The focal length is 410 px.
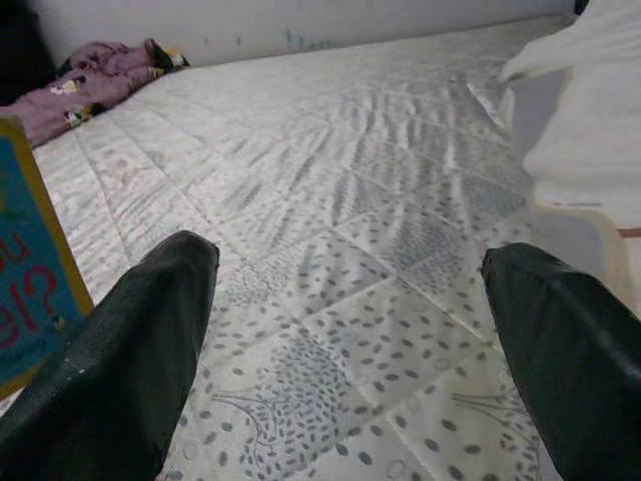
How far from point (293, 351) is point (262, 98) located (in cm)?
77.4

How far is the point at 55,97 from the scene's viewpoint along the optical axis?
1258mm

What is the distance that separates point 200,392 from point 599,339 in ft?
0.907

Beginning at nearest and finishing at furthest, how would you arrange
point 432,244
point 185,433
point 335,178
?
1. point 185,433
2. point 432,244
3. point 335,178

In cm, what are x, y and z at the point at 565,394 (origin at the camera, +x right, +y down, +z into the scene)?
(4.3, 2.7, 7.1)

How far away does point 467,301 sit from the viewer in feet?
1.064

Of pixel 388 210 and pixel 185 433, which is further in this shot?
pixel 388 210

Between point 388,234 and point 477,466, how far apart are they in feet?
0.756

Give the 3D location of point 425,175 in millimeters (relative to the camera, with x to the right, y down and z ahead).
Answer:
(131, -77, 510)

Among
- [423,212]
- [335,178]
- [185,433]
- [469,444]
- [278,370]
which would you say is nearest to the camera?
[469,444]

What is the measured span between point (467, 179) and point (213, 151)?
42.7 centimetres

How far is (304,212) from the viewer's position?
0.477 metres

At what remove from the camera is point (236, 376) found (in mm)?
296

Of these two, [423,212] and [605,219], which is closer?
[605,219]

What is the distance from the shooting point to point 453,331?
30.1cm

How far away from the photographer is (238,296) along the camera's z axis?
14.53 inches

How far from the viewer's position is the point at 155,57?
1.419 m

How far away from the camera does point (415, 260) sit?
0.376 m

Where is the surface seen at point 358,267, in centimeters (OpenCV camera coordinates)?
(3.5, 2.8, 37.9)

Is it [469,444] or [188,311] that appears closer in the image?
[188,311]

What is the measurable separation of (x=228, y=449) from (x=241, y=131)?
62.4cm

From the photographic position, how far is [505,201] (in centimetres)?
43.6

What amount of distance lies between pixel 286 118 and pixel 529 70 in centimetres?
45.8
